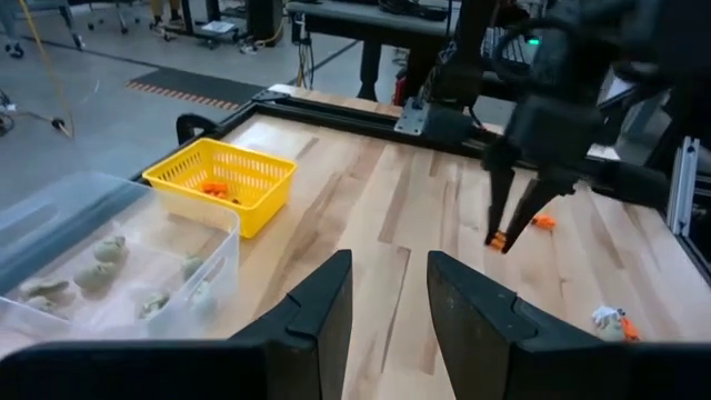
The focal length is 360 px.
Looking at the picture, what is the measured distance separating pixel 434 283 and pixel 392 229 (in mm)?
373

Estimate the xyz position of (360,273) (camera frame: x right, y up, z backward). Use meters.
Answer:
(0.002, -0.079, -0.402)

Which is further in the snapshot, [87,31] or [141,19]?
[141,19]

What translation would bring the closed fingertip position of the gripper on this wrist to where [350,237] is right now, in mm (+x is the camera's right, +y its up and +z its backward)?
(-20, -23, -339)

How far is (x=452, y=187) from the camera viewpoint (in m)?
0.566

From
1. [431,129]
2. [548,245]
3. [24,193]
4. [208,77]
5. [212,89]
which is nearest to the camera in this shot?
[431,129]

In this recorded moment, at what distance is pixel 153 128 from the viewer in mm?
2447

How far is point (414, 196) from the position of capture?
53.6 centimetres

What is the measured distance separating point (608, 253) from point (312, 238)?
1.268 ft

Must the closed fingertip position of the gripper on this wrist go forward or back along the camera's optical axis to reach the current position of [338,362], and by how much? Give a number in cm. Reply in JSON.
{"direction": "back", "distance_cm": 3.2}

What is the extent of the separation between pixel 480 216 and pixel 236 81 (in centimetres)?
325.9

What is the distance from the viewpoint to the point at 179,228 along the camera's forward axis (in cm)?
43.0

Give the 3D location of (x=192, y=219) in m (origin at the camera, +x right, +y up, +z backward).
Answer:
(-0.184, -0.018, -0.398)

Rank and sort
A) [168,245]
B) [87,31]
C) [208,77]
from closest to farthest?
1. [168,245]
2. [208,77]
3. [87,31]

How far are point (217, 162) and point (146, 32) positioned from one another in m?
4.880

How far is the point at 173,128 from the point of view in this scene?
2472 mm

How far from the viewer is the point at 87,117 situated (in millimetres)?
2492

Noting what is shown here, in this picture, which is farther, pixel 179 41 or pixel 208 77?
pixel 179 41

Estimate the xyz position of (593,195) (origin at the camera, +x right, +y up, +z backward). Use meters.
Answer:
(0.387, 0.014, -0.588)

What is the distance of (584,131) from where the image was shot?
0.227 metres

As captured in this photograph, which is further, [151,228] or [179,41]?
[179,41]

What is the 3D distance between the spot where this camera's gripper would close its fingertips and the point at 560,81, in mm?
228

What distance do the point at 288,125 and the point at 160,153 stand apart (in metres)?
1.859

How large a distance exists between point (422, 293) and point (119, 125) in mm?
2752

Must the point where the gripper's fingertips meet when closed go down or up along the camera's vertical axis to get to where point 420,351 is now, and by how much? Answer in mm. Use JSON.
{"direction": "down", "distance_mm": 118}

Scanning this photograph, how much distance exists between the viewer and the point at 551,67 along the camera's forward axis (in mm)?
262

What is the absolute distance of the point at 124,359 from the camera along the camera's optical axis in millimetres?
35
